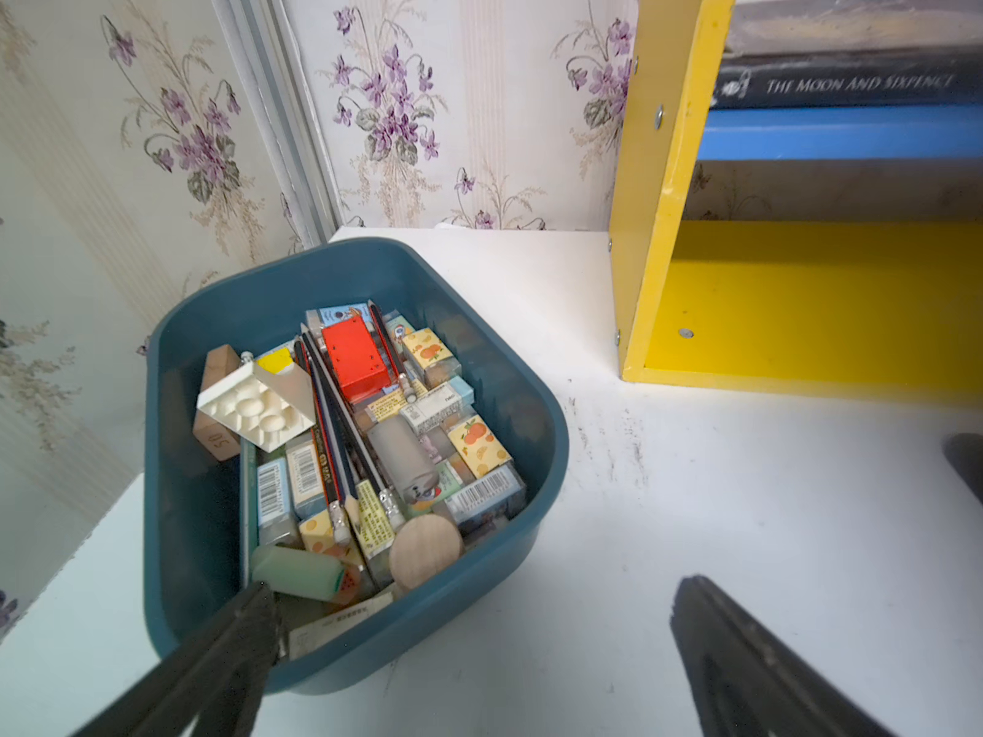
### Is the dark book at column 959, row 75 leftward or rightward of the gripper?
Confirmed: right.

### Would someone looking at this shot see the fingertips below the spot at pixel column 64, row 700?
No.

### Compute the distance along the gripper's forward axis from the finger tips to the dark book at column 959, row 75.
About 13 centimeters.

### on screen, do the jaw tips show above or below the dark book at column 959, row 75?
The jaw tips appear below the dark book at column 959, row 75 in the photo.

